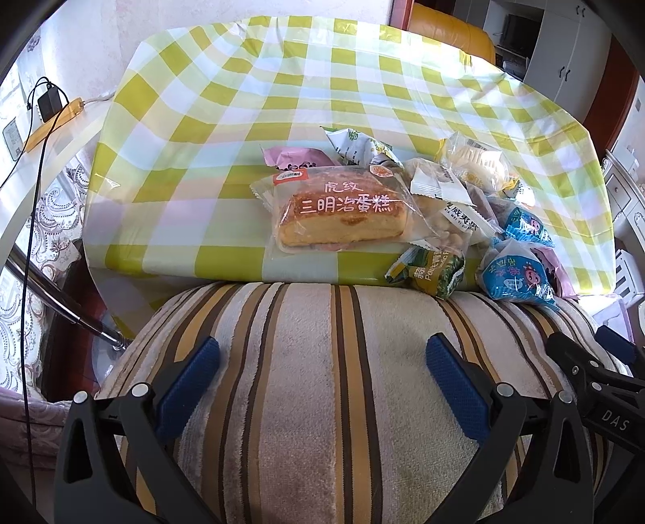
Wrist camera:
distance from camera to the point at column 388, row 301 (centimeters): 14.1
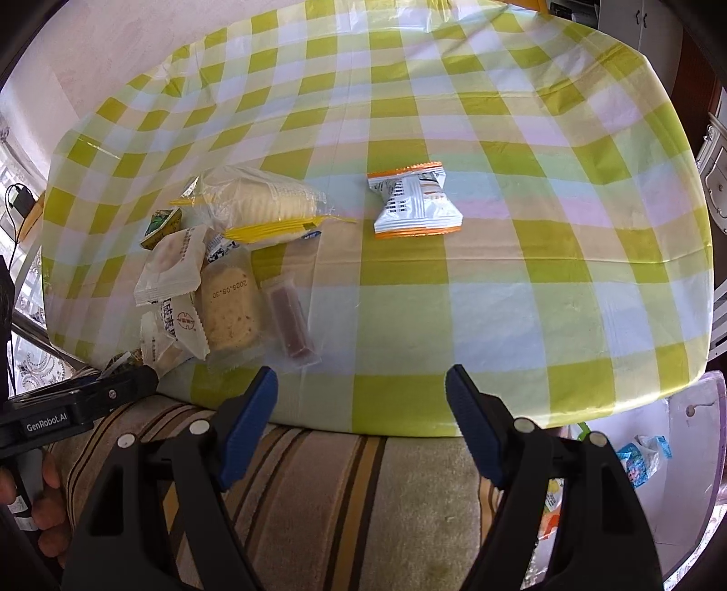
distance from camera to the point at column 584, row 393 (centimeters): 12.3
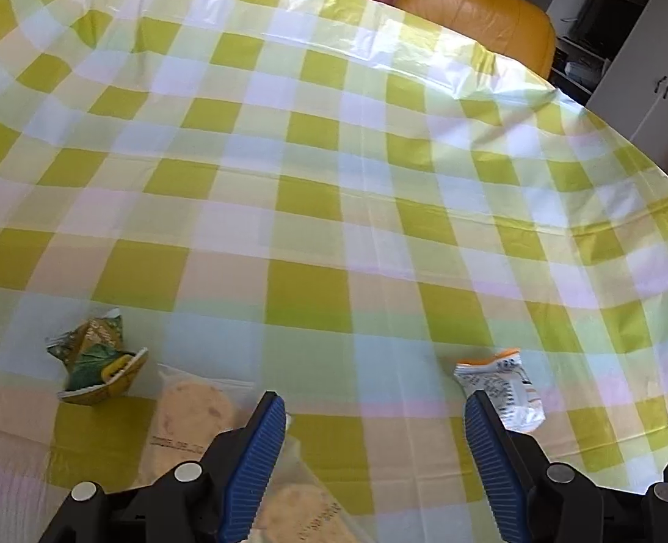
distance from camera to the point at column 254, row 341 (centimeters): 21.4
